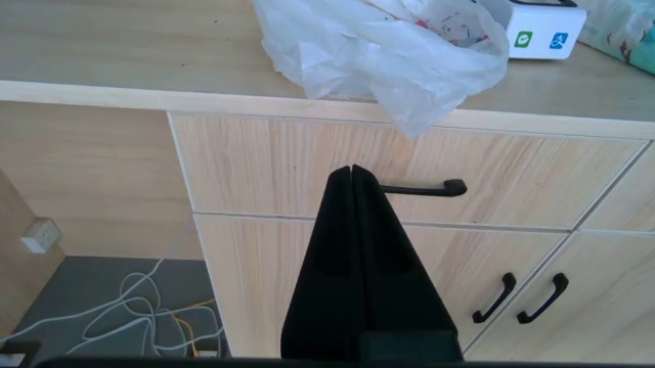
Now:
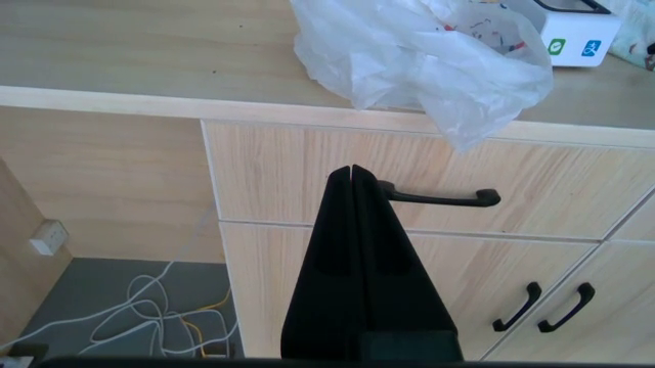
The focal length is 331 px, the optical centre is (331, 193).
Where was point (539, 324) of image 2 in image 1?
[518, 315]
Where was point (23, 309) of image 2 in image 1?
[14, 306]
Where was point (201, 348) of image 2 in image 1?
[192, 344]
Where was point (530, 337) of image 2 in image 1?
[510, 329]
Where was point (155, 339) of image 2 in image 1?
[146, 336]
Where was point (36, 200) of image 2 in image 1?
[27, 198]
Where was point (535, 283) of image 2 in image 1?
[510, 274]
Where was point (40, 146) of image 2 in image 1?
[29, 144]
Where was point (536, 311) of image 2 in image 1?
[514, 302]
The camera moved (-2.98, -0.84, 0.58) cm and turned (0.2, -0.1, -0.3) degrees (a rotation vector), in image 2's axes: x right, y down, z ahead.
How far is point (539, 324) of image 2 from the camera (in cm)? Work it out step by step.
Match in image 1: (518, 315)
Lens distortion: small
Corrected for the turn = (518, 315) rotated by (-0.2, 0.1, 0.3) degrees = (518, 317)
Shift in x = 518 - 539 = -21 px
Pixels from centre = 518 - 331 = 187 px
Depth = (focal length · move right - pixels from centre · move ahead) / shift = (331 · (-2.98) - 187 · 0.58) / (-21) = (-986.38 - 108.46) / (-21) = -1094.84 / (-21) = 52.1 cm
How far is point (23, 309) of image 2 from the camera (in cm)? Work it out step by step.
Match in image 1: (14, 306)
Lens distortion: too large to triangulate
Depth by eye ≈ 94.9 cm
